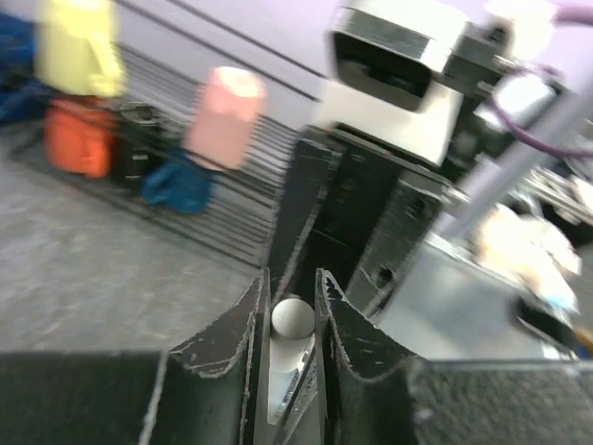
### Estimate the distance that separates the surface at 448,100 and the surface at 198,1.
approx. 26.0 inches

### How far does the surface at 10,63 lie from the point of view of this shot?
approx. 22.9 inches

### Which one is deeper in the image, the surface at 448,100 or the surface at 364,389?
the surface at 448,100

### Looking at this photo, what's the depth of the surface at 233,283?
approx. 23.7 inches

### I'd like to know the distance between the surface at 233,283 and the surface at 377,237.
approx. 18.0 inches

